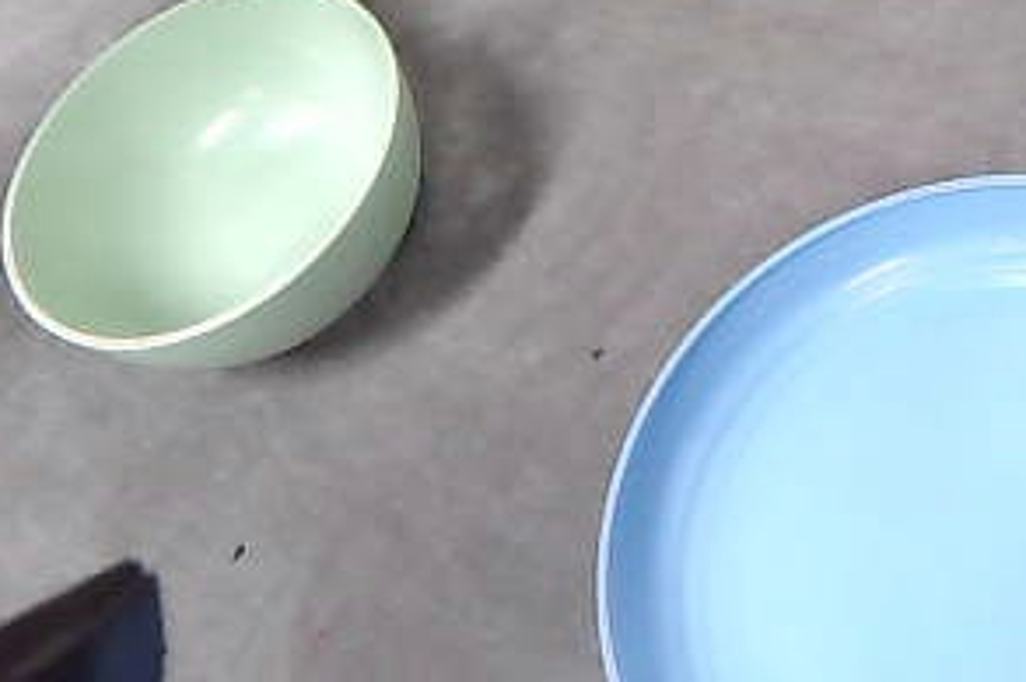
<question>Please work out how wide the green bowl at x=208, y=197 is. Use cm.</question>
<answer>Around 13.5 centimetres, I'd say.</answer>
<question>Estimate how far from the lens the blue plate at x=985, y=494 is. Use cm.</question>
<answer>Looks like 40.9 centimetres.</answer>
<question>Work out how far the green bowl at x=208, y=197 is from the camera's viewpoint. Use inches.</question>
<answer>Roughly 21.8 inches.</answer>
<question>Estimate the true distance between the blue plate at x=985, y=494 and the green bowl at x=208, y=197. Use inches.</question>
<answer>It comes to 11.8 inches.</answer>
